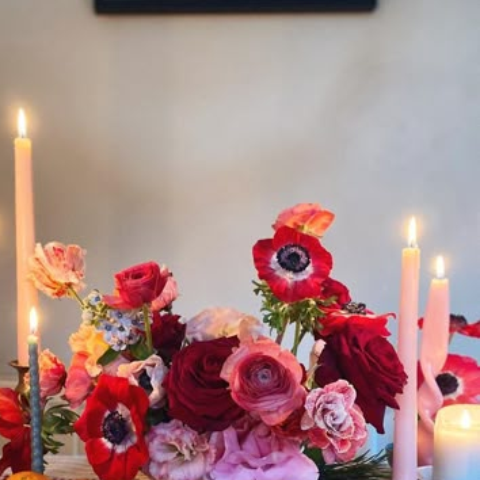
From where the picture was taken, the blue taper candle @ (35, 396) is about 1000 mm away.
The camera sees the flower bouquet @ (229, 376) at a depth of 924 mm.
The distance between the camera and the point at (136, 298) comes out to 997 mm.
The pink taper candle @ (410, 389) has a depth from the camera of 983 mm.
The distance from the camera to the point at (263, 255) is 964 mm.
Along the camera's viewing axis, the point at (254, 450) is 969 mm out.
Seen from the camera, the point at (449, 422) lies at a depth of 1011 mm.
